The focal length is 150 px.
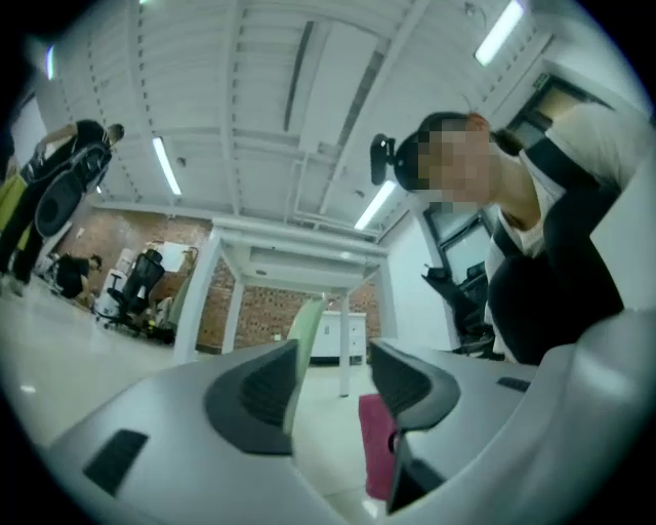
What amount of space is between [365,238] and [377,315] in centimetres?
191.9

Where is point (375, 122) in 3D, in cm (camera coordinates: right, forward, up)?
(60.2, 174.5, 201.6)

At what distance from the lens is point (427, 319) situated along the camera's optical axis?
2155mm

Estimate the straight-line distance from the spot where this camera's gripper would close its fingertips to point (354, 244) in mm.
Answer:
586

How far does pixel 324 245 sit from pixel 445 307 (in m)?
2.242

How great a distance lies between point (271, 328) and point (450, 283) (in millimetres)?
2538

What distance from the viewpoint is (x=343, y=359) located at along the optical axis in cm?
94.0

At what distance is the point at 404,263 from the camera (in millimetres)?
2923

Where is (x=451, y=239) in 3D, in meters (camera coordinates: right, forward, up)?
(1.981, 2.234, 0.383)

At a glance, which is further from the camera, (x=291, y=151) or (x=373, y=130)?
(x=291, y=151)

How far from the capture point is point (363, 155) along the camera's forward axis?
7.258ft

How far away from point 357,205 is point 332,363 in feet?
9.781

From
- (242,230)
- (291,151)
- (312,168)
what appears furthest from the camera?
(312,168)

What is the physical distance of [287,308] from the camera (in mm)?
2535

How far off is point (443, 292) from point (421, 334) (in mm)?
1502

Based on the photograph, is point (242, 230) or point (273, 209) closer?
point (242, 230)

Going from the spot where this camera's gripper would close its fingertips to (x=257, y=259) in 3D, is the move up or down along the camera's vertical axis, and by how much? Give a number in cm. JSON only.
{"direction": "up", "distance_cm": 6.2}

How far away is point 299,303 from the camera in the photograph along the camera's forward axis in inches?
104.21

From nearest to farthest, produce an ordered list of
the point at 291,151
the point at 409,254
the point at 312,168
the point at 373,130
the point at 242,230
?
the point at 242,230 < the point at 373,130 < the point at 291,151 < the point at 312,168 < the point at 409,254

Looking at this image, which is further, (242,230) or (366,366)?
(366,366)

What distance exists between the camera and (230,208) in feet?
9.884

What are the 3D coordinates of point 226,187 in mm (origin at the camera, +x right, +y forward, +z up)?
(-2146, 2545, 1496)

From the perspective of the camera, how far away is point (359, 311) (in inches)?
116.19

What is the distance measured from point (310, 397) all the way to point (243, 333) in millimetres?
1847

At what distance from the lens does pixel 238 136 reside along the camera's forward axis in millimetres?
1786

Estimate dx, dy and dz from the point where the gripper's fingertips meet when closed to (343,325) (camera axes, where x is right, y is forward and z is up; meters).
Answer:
(0.063, 0.942, -0.398)

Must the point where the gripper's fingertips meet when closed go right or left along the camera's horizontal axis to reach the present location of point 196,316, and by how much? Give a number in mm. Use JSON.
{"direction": "left", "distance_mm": 443}
